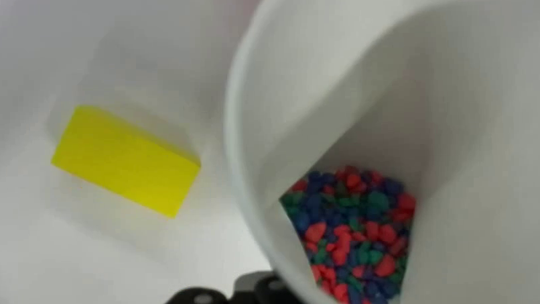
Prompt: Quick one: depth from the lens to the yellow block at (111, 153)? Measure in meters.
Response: I'd say 0.215 meters.

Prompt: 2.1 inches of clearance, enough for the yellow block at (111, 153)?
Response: yep

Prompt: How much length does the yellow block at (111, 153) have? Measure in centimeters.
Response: 5.8 centimeters.

